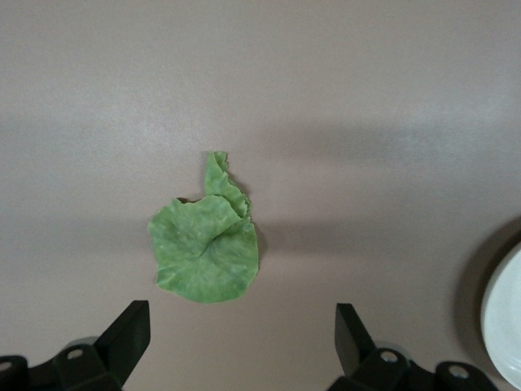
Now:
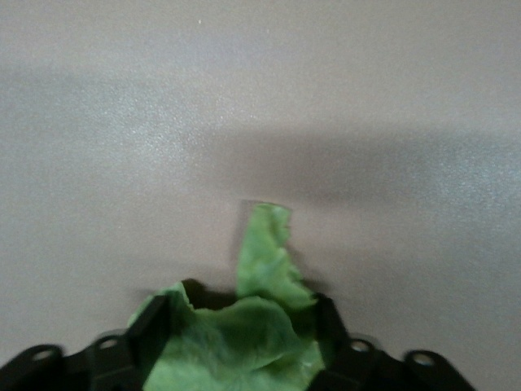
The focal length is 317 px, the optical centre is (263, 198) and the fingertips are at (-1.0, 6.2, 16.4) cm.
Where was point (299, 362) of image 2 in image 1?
[242, 230]
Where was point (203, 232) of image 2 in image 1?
[182, 171]
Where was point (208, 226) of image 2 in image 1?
[185, 167]
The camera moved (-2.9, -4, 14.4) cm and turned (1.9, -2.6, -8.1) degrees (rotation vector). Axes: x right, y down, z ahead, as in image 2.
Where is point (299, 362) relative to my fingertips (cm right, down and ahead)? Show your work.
In image 1: (242, 230)
Lens distortion: small
Corrected for the turn = (242, 230) rotated by (-1.9, 2.6, 8.1) degrees = (251, 238)
Parallax in y = 238 - 362 = -124 px
Pixels from centre = 238 - 198 = 40 px
Depth = (focal length · move down - pixels from centre · move ahead) / parallax = (317 · (-4) - 40 · 14.4) / (-124) = (-1268 - 576) / (-124) = -1844 / (-124) = 14.9 cm
Right of the camera = (x - centre x) · depth / focal length = (299 - 263) · 14.9 / 317 = 1.7 cm
Down from the camera = (y - centre y) · depth / focal length = (362 - 198) · 14.9 / 317 = 7.7 cm
From the fingertips = (right, down, depth) - fingertips = (1.7, 7.7, 14.9) - (-1.0, 6.2, 16.4) = (2.7, 1.5, -1.5) cm
Between the fingers? maybe
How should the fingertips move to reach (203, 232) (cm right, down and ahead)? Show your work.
In image 1: (182, 171)
Lens distortion: small
Corrected for the turn = (182, 171) rotated by (-1.9, 2.6, 8.1) degrees = (201, 172)
Parallax in y = 172 - 232 = -60 px
Pixels from centre = 172 - 198 = -26 px
Depth = (focal length · move down - pixels from centre · move ahead) / parallax = (317 · (-4) - (-26) · 14.4) / (-60) = (-1268 - (-374.4)) / (-60) = -893.6 / (-60) = 14.9 cm
Right of the camera = (x - centre x) · depth / focal length = (203 - 263) · 14.9 / 317 = -2.8 cm
Down from the camera = (y - centre y) · depth / focal length = (232 - 198) · 14.9 / 317 = 1.6 cm
From the fingertips = (right, down, depth) - fingertips = (-2.8, 1.6, 14.9) - (-1.0, 6.2, 16.4) = (-1.8, -4.6, -1.5) cm
Between the fingers? no
